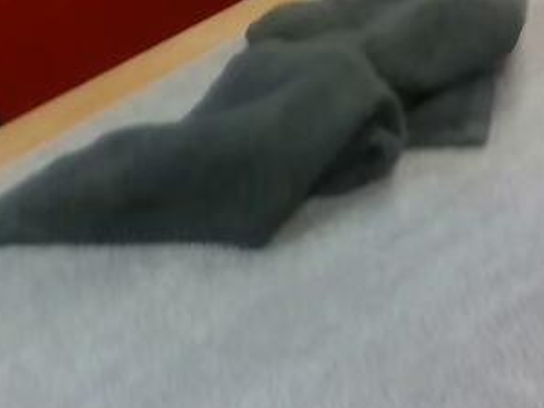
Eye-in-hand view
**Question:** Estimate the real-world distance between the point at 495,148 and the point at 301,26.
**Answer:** About 5.3 inches

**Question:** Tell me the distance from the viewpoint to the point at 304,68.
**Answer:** About 25.0 inches

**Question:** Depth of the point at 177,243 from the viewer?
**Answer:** About 24.2 inches

